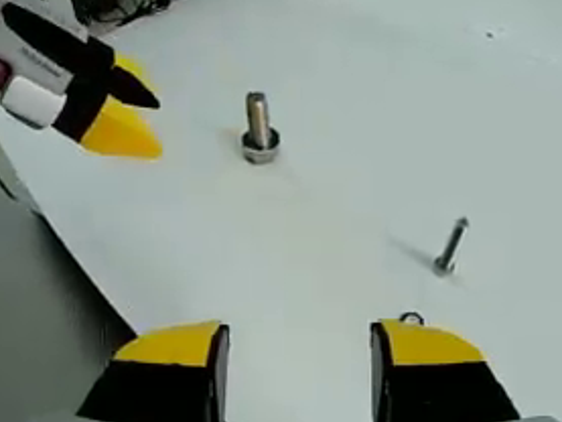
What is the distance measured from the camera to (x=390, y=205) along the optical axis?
359 mm

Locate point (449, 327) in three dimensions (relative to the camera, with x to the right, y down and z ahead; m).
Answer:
(0.119, 0.087, 0.284)

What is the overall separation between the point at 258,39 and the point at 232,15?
0.337 ft

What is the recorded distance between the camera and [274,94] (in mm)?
471

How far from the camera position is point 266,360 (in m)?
0.281

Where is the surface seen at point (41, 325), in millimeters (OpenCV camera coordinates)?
(-193, 101, 304)

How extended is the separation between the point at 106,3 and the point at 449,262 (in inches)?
102.82

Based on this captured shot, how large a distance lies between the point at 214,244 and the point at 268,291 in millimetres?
63

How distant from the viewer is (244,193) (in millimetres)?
380

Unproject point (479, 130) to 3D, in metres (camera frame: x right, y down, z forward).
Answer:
(0.210, -0.078, 0.412)

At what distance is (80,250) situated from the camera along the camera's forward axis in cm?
34.6

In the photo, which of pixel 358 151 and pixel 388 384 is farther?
pixel 358 151

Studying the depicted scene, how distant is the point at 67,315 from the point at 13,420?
0.103 meters

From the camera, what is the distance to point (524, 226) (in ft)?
1.085

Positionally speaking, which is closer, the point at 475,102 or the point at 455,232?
the point at 455,232

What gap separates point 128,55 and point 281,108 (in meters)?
0.267

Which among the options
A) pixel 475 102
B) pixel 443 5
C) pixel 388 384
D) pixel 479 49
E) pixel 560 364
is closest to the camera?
pixel 388 384

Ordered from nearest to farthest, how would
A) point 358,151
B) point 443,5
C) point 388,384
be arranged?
point 388,384
point 358,151
point 443,5

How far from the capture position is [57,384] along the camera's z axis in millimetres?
274

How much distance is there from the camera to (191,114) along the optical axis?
457 mm

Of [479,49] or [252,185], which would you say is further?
[479,49]

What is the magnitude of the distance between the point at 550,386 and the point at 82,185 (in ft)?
1.449

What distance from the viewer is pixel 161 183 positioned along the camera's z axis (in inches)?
15.49
